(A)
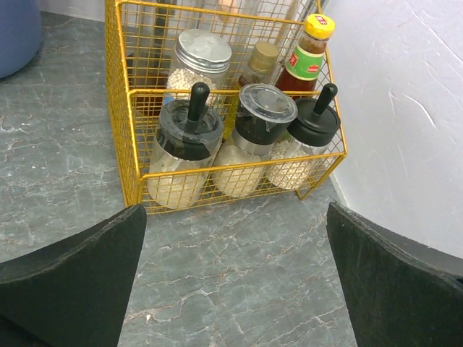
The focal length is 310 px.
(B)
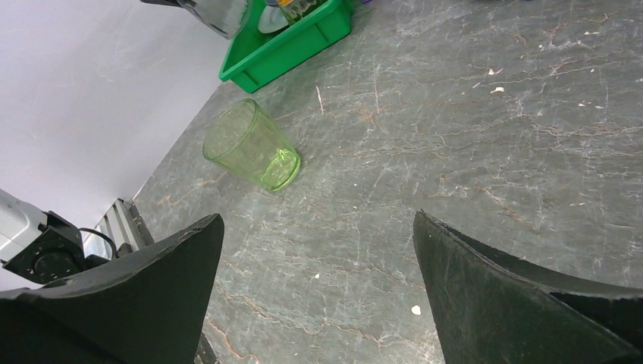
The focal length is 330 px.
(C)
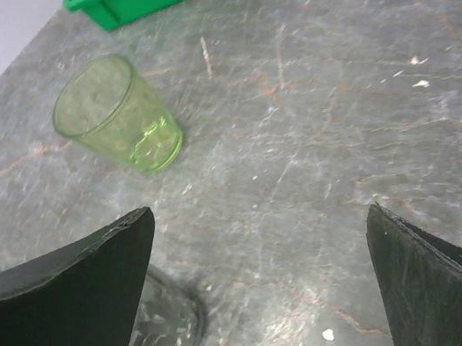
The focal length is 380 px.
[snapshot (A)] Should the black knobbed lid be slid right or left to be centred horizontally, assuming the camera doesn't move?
left
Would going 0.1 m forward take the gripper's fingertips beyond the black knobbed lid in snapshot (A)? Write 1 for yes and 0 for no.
0
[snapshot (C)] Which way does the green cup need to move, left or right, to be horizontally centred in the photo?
right
